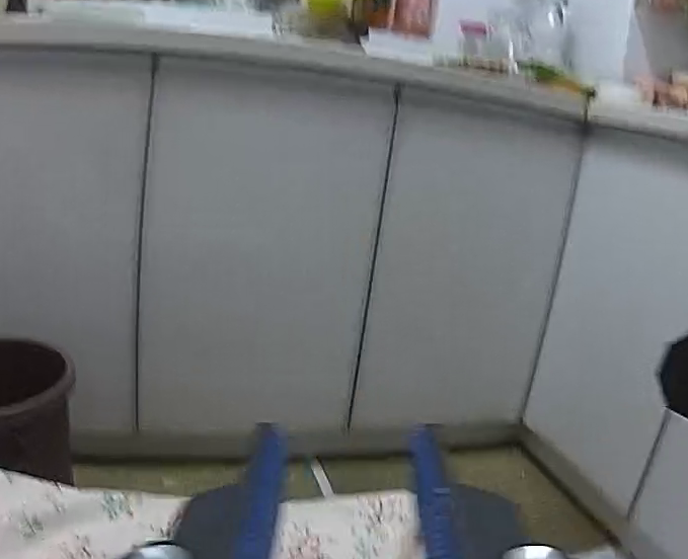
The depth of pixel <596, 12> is 146.8 cm.
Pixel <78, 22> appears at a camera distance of 83.2 cm.
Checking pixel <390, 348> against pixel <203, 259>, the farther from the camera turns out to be pixel <390, 348>.
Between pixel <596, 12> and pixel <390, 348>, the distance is 107.2 cm.
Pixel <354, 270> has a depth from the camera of 110.0 cm.
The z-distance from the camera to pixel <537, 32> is 151.7 cm.
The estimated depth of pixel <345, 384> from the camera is 116.9 cm.
